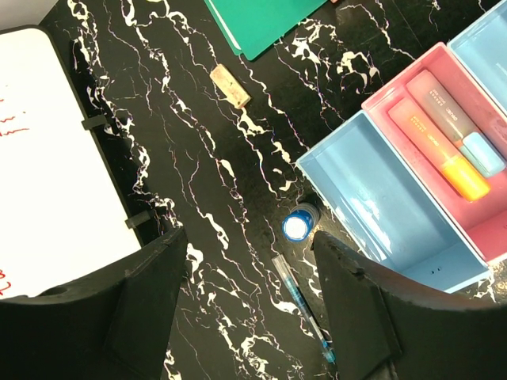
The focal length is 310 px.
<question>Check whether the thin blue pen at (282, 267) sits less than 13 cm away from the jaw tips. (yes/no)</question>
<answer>no</answer>
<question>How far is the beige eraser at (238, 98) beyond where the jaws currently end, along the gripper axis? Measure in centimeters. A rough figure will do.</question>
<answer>It's 24 cm.</answer>
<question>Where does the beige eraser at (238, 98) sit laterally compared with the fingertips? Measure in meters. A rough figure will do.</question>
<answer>That's 0.02 m to the left.</answer>
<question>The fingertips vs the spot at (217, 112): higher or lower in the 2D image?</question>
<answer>In the 2D image, the fingertips appear lower than the spot at (217, 112).</answer>
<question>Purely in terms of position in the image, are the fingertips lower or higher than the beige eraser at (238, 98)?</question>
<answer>The fingertips are lower in the image.</answer>
